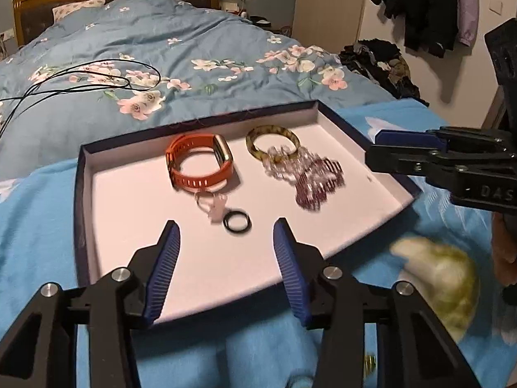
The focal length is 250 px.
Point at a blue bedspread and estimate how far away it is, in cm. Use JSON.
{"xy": [221, 366], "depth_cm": 11.8}
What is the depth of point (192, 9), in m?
1.532
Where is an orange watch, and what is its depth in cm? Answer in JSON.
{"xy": [182, 144], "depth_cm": 26.0}
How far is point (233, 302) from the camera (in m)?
0.129
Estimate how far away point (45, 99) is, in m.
0.433
